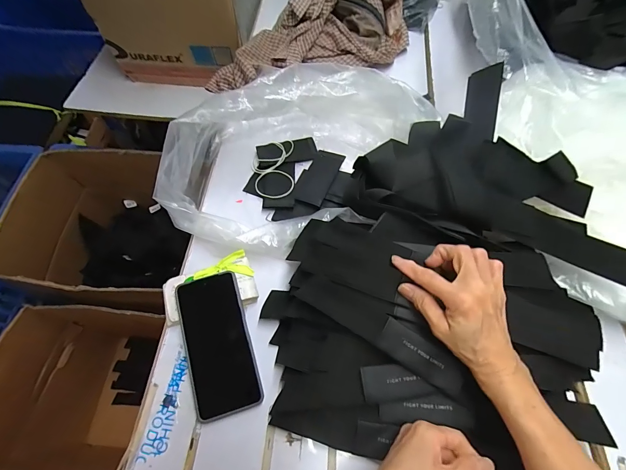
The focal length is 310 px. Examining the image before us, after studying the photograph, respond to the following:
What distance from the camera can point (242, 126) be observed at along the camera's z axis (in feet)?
1.829

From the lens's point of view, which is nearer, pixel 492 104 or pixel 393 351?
pixel 393 351

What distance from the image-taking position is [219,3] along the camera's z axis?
581mm

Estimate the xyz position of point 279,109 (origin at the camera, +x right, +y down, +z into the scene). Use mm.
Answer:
(-47, -176, 441)

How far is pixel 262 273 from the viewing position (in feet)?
1.424

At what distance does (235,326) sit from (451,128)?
0.378m

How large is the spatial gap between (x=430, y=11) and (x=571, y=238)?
60.1 centimetres

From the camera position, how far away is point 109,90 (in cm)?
80.9

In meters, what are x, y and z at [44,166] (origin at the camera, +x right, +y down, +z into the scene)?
(-0.724, -0.184, 0.841)

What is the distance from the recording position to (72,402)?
0.884 meters

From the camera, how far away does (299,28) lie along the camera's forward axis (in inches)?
25.18

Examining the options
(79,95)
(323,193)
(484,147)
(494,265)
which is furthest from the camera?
(79,95)

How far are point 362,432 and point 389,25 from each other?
72.3cm

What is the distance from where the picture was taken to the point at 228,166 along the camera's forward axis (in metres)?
0.537

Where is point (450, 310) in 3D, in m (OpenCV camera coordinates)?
(0.136, 0.074, 0.310)

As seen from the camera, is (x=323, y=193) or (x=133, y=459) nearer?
(x=133, y=459)

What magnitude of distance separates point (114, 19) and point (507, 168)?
77.5 centimetres

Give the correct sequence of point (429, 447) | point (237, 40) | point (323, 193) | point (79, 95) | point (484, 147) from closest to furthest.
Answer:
point (429, 447)
point (484, 147)
point (323, 193)
point (237, 40)
point (79, 95)

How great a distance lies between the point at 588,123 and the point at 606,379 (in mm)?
328

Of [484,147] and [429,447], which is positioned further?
[484,147]

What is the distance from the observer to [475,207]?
1.356 ft

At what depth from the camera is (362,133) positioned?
58.5 centimetres

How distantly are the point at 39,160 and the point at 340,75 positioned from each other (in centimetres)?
84.5
